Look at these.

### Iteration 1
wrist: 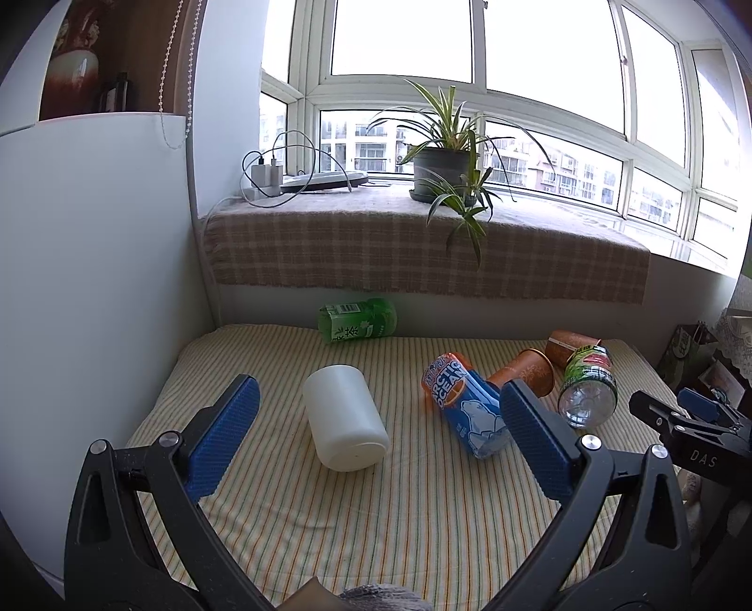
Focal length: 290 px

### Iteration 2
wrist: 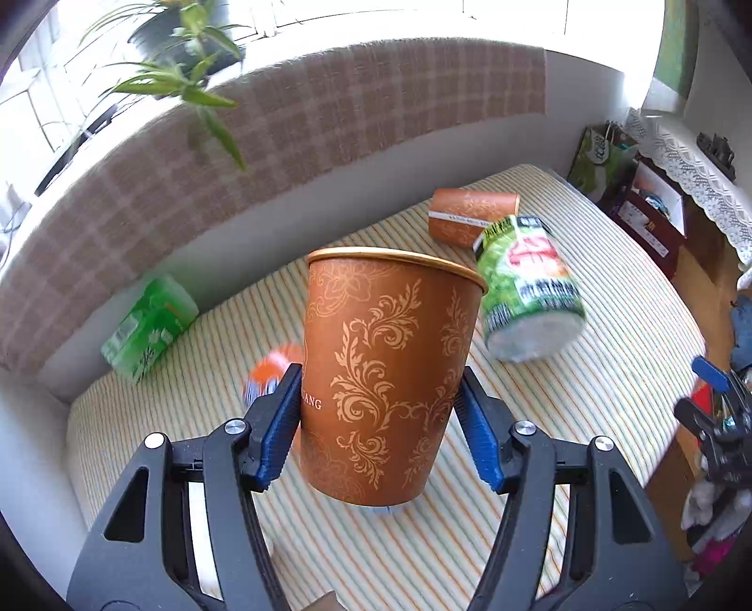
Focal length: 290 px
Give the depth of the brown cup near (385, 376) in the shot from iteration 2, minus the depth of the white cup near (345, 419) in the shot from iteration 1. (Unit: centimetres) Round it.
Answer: -17 cm.
